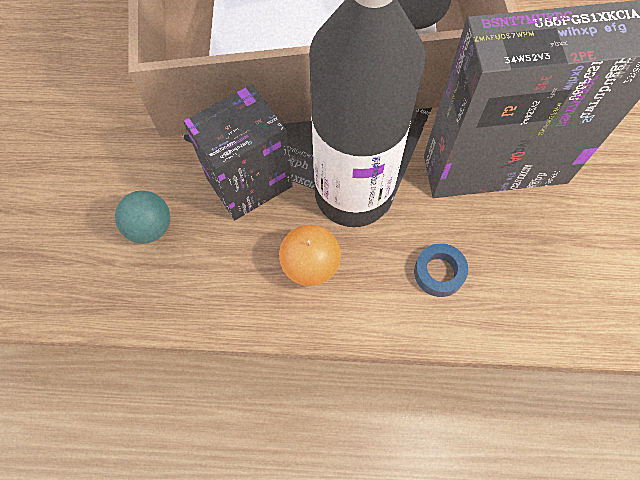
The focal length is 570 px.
Q: Which one is less deep in the scene, the ball @ (x=142, y=217) or the box @ (x=533, y=97)? Format: JSON
A: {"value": "box"}
Q: Give me the depth of point (x=446, y=248). Use centimeters. Format: JSON
A: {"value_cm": 60.4}
Q: how far is it the ball @ (x=142, y=217) to the box @ (x=533, y=97)
Use centimeters. Format: JSON
A: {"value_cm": 38.6}
